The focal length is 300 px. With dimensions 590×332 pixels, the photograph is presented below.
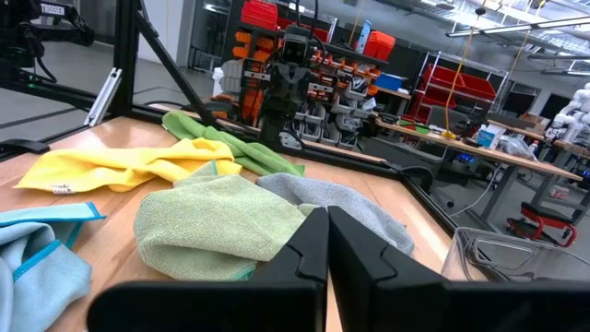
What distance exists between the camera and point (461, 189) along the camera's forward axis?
3.305 metres

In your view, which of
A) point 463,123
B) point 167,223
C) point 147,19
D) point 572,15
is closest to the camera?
point 167,223

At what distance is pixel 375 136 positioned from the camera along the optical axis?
100.43 inches

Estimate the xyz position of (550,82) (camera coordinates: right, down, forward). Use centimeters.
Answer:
(401.3, -134.1, 468.0)

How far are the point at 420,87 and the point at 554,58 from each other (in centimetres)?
216.6

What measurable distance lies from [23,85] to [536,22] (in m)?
5.809

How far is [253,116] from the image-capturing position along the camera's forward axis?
2555 mm

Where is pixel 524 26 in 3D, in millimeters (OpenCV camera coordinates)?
(3373, -2095, 4397)

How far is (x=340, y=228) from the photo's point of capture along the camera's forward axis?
0.279 feet

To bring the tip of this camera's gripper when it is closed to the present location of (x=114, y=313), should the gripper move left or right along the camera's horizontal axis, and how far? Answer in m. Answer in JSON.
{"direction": "left", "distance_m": 0.033}

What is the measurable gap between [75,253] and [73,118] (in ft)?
10.088

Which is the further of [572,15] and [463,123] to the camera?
[572,15]

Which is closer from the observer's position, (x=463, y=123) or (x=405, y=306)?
(x=405, y=306)

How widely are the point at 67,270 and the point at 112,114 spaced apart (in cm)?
53.3

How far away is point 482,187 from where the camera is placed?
132.45 inches

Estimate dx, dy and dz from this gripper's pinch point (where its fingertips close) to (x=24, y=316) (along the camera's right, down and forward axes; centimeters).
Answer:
(-20.3, 8.7, 10.0)

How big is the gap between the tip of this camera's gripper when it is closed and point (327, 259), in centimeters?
4.0

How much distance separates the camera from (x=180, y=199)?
0.317m

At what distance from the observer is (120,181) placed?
0.414 metres

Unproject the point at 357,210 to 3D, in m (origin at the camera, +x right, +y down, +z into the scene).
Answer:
(0.089, 0.064, 0.444)

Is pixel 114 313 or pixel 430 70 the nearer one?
pixel 114 313

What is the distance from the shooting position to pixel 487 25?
472.0cm

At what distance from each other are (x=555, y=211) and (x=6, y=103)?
17.091ft

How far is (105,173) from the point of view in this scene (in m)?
0.422

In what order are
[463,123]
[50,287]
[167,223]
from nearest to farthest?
[50,287]
[167,223]
[463,123]

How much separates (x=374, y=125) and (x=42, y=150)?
2.346 metres

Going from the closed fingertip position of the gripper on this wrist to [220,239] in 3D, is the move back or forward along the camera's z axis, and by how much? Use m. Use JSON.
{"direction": "forward", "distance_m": 0.189}
